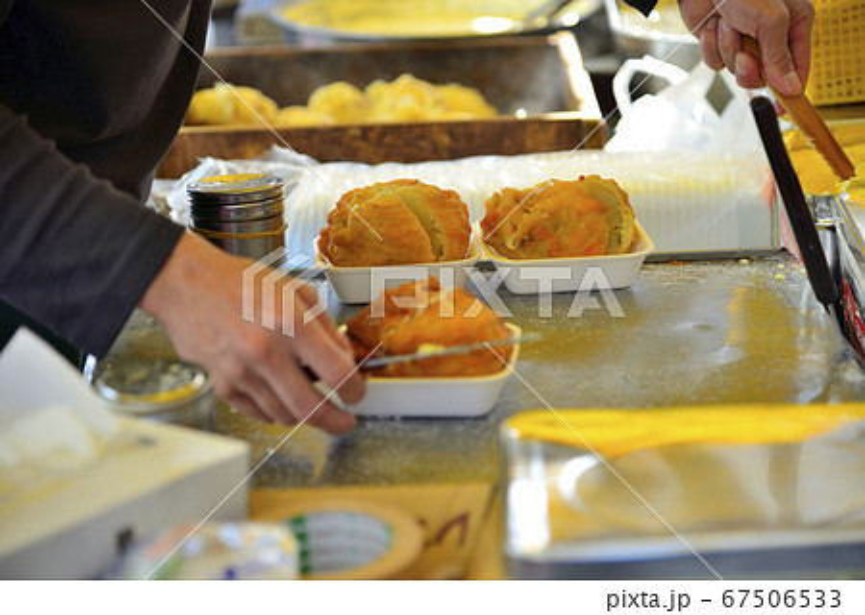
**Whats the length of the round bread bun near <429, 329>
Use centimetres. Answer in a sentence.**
A ruler laid along the round bread bun near <429, 329> would read about 10.9 centimetres.

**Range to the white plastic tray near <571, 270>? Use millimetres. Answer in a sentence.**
The depth of the white plastic tray near <571, 270> is 1247 millimetres.

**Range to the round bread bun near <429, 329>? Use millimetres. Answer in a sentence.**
The depth of the round bread bun near <429, 329> is 1079 millimetres.

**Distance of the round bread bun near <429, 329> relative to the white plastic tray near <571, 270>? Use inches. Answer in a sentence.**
The distance of the white plastic tray near <571, 270> from the round bread bun near <429, 329> is about 8.1 inches.

